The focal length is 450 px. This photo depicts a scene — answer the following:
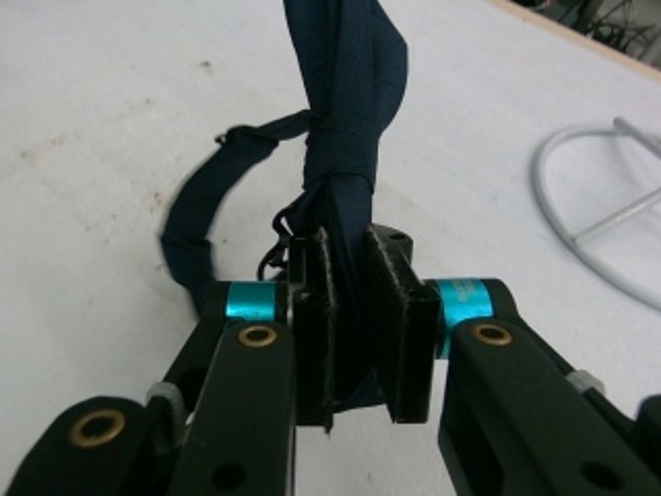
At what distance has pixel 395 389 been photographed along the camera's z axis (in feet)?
0.280

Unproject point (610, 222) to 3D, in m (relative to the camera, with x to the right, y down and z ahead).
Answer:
(0.131, -0.012, 0.220)

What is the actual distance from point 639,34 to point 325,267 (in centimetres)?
219.4

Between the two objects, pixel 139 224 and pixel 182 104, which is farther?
pixel 182 104

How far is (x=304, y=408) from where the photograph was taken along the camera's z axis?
0.084 m

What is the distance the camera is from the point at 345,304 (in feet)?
0.353

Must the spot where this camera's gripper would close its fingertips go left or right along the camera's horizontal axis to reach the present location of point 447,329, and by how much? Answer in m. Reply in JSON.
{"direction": "right", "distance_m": 0.020}

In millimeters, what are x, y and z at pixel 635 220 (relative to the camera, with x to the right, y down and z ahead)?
(157, -14, 242)

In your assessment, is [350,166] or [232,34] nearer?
[350,166]

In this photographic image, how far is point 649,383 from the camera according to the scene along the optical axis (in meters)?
0.185

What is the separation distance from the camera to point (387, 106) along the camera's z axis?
13.1cm

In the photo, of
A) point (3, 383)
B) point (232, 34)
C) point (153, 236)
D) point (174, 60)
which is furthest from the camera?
point (232, 34)

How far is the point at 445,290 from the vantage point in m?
0.085

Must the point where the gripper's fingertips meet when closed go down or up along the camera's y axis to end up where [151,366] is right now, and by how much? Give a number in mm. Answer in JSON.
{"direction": "down", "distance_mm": 36}

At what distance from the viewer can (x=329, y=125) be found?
0.390 feet

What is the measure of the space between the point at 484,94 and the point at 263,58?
14.4cm

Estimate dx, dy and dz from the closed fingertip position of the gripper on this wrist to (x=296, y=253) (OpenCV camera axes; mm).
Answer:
(-9, -5, -13)

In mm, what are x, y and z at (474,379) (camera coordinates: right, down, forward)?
(20, 18, 64)

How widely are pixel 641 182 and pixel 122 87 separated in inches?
11.75

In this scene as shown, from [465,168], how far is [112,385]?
20.0 cm

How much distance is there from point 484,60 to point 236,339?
318 mm

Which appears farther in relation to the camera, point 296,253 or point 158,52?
point 158,52

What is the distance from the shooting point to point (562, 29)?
404 millimetres

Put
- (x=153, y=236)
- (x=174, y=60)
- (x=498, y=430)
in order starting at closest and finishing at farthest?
(x=498, y=430)
(x=153, y=236)
(x=174, y=60)

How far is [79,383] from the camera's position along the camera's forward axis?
0.150 meters

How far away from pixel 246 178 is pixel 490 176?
13.0 cm

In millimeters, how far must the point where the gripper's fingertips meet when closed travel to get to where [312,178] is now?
26
